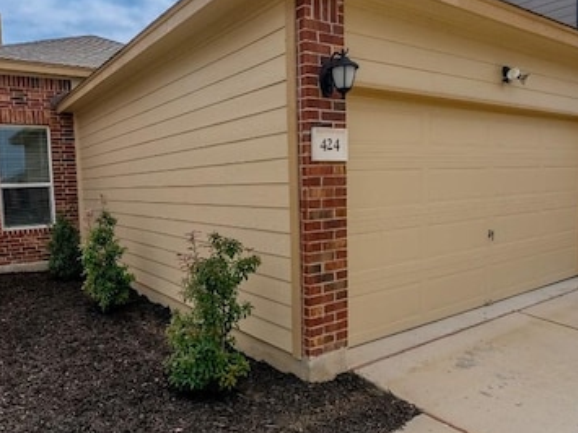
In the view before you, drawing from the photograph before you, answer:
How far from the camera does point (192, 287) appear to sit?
3.36 meters

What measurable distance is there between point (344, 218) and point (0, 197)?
649 centimetres

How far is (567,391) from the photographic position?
351 centimetres

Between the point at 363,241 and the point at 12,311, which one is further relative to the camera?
the point at 12,311

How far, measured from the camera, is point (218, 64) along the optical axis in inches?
162

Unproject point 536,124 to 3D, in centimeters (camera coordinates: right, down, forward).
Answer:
(295, -111, 593)

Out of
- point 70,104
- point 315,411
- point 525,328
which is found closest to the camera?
point 315,411

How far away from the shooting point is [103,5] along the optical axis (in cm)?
3164

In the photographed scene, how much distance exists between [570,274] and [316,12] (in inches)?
220

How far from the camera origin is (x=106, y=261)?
5504mm

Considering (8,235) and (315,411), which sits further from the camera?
(8,235)

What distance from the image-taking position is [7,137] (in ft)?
23.8

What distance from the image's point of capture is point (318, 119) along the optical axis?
11.0 feet

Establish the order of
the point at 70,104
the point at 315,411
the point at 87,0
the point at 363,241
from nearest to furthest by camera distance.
1. the point at 315,411
2. the point at 363,241
3. the point at 70,104
4. the point at 87,0

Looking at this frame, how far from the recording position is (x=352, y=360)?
150 inches

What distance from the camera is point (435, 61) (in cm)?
437

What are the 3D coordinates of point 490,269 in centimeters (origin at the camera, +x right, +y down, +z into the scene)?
(225, 61, 546)

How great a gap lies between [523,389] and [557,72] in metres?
4.16

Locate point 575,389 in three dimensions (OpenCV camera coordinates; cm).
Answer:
(205, 127, 354)

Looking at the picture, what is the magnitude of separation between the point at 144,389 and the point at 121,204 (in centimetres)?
397

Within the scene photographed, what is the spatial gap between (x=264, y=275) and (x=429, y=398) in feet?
4.97

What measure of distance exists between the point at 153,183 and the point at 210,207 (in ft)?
5.13

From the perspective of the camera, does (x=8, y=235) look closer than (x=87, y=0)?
Yes
